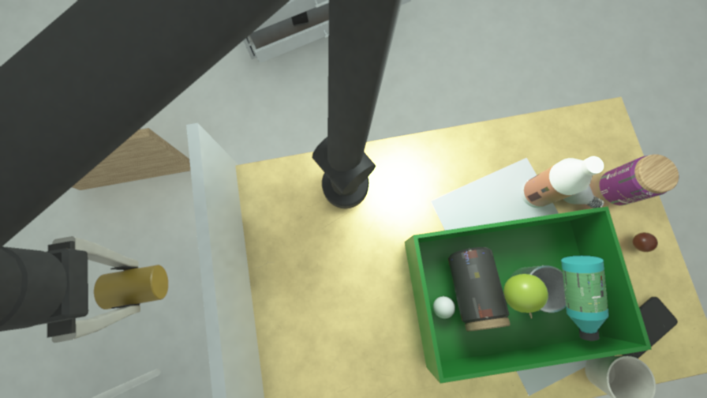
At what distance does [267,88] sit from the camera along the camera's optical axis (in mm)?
1885

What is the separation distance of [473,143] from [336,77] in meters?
0.56

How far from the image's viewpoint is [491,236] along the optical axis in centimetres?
80.5

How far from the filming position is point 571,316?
65.9cm

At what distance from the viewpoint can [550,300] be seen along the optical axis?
2.472ft

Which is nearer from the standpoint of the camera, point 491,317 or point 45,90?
point 45,90

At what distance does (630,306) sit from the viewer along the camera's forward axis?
670 millimetres

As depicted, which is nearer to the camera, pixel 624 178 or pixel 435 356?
pixel 435 356

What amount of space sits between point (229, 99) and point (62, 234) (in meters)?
1.00

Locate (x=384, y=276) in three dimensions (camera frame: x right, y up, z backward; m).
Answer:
(0.067, -0.167, -0.789)

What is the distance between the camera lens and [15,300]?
0.877 feet

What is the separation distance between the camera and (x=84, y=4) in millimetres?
174

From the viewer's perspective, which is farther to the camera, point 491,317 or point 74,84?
point 491,317

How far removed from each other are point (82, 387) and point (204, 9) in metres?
1.98

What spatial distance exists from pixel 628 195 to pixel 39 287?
94.9 centimetres

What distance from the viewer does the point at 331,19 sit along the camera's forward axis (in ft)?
1.04

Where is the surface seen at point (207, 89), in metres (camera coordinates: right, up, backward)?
(-0.748, 0.561, -1.882)
